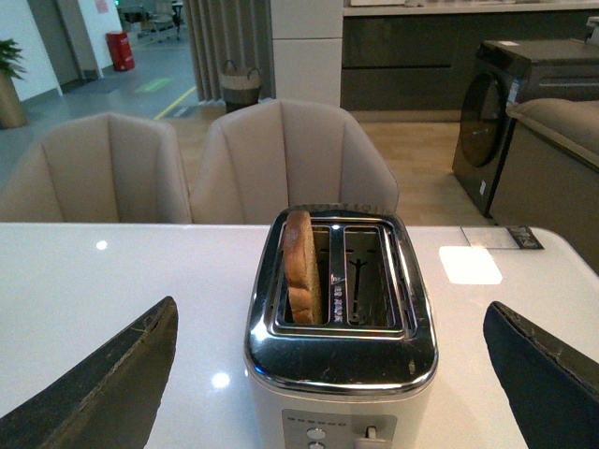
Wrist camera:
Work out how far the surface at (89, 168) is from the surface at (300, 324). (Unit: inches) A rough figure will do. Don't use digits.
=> thirty-two inches
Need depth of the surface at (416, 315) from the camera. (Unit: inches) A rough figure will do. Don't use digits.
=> twelve inches
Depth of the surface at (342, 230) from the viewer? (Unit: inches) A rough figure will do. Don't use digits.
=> sixteen inches
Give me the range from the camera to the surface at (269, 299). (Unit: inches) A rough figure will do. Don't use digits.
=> thirteen inches
